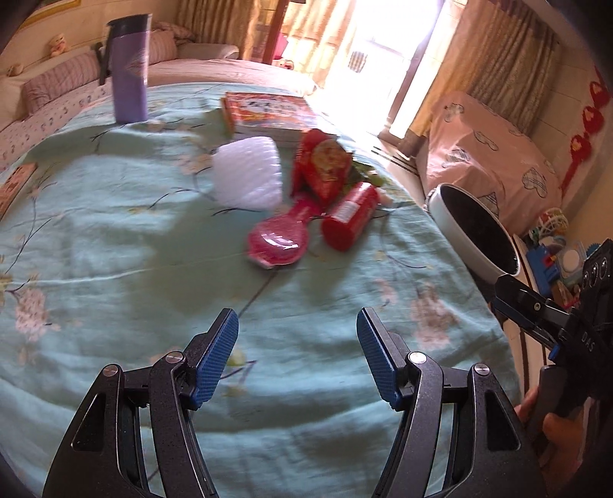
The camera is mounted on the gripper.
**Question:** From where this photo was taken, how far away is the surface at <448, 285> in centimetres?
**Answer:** Around 21.3 centimetres.

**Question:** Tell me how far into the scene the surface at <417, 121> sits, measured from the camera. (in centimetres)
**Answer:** 159.4 centimetres, roughly.

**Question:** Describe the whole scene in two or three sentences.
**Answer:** A hand-held gripper with two blue-tipped fingers is held over a bed or table covered with a blue-green floral cloth. A white crumpled item, several red items, a stack of books or boxes and a purple jug rest on the cloth. Curtains and a bright window are in the background, with a round white bin and a pink patterned cloth on the right.

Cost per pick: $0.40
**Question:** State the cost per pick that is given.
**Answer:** $0.40 per pick

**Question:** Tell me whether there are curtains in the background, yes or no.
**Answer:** Yes, there are curtains in the background.

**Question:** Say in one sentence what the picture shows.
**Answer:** The picture shows a gripper reaching over a floral cloth with a group of household items on it, in a room with curtains and a bright window.

